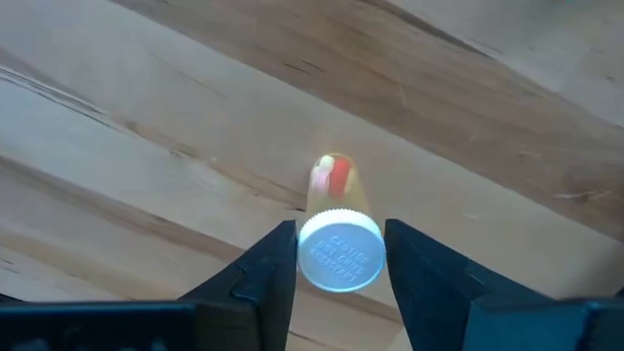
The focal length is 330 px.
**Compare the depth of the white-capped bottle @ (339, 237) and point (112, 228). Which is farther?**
That would be point (112, 228).

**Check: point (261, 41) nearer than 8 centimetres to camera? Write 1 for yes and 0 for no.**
0

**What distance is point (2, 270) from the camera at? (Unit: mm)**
Roughly 181 millimetres from the viewpoint.

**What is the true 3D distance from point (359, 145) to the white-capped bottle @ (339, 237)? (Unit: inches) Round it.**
Just about 3 inches.

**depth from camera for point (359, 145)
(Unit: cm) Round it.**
Close to 15 centimetres.

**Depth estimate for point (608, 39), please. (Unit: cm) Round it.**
It's roughly 13 centimetres from the lens.

